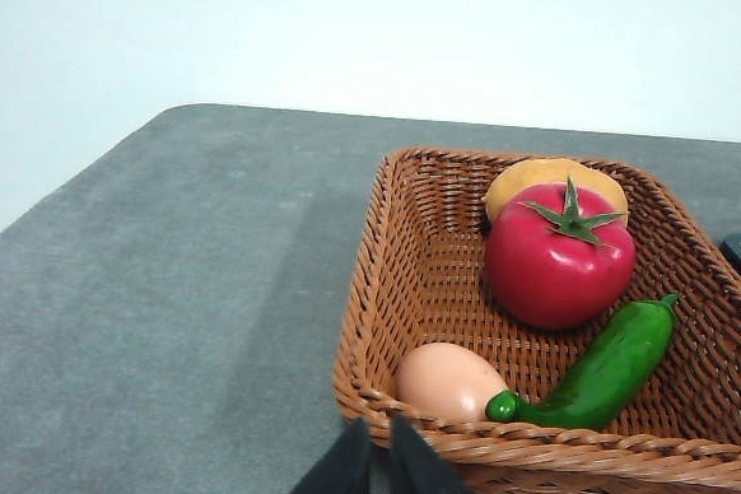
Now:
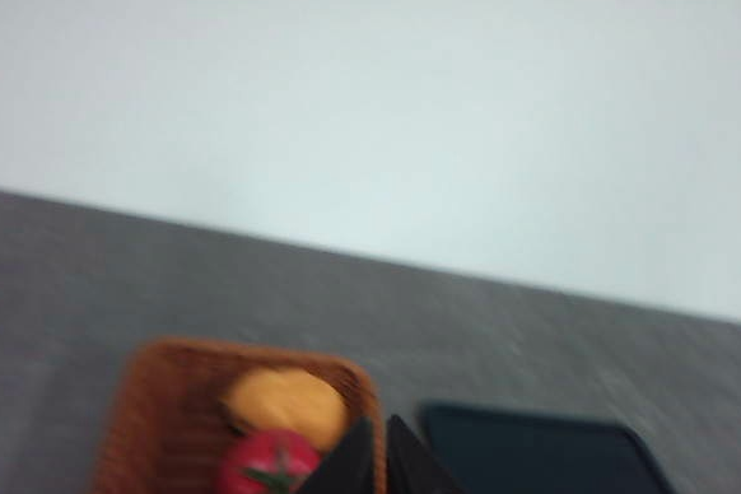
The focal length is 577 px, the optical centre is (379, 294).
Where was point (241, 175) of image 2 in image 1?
[460, 51]
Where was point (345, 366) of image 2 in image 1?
[619, 166]
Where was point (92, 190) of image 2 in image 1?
[319, 94]
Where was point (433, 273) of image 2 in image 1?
[691, 142]
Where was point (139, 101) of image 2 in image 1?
out of view
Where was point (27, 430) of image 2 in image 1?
[287, 244]
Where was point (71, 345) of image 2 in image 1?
[318, 193]
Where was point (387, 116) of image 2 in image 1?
out of view
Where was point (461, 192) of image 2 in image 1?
[720, 31]
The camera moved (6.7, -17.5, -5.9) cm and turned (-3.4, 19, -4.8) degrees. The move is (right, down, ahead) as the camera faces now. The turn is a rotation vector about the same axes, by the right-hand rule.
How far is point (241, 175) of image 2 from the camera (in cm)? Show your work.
Same point in image 1: (460, 51)
Lens distortion: small
With the camera's turn undone = (460, 51) rotated by (3.4, -19, 4.8) degrees = (289, 8)
Parallax in y = 8 − 175 = -167 px
Pixels from centre = 8 − 294 = -286 px
Depth = (focal length × move down − pixels from centre × move ahead) / parallax = (577 × (-17.5) − (-286) × (-5.9)) / (-167) = (-10097.5 − 1687.4) / (-167) = -11784.9 / (-167) = 70.6 cm
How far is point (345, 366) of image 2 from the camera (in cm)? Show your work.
Same point in image 1: (619, 166)
Lens distortion: small
With the camera's turn undone = (619, 166) rotated by (3.4, -19, 4.8) degrees = (427, 152)
Parallax in y = 152 − 366 = -214 px
Pixels from centre = 152 − 294 = -142 px
Depth = (focal length × move down − pixels from centre × move ahead) / parallax = (577 × (-17.5) − (-142) × (-5.9)) / (-214) = (-10097.5 − 837.8) / (-214) = -10935.3 / (-214) = 51.1 cm
